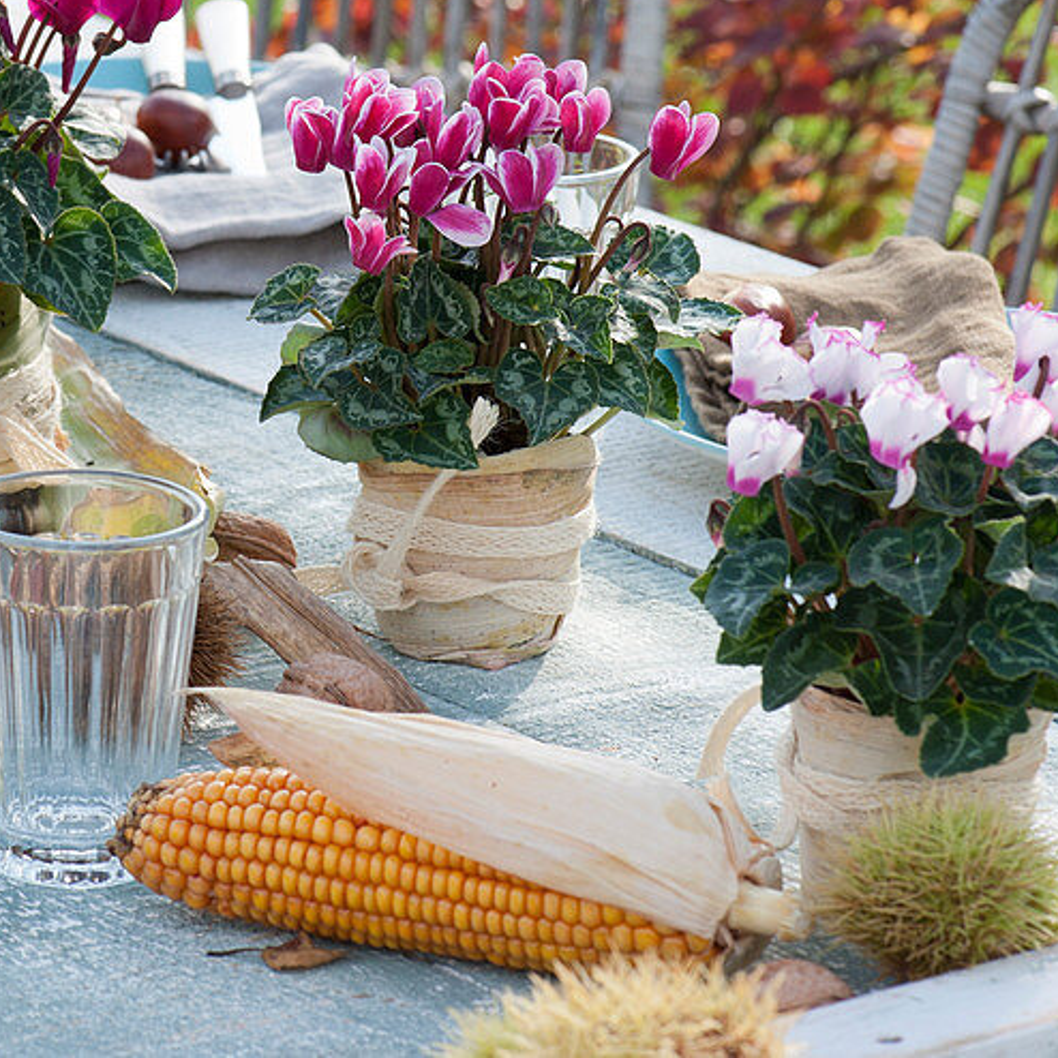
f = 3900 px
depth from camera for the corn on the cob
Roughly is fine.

approx. 1057 millimetres

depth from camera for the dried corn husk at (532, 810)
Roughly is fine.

approx. 1046 millimetres

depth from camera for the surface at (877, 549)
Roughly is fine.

approx. 1025 millimetres

